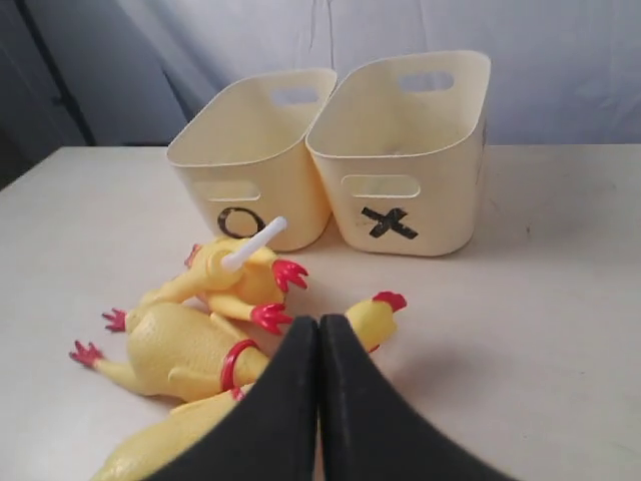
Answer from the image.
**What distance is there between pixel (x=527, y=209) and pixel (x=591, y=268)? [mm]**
The distance is about 107 mm.

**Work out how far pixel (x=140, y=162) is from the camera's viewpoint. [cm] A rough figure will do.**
The camera is 92 cm from pixel (x=140, y=162).

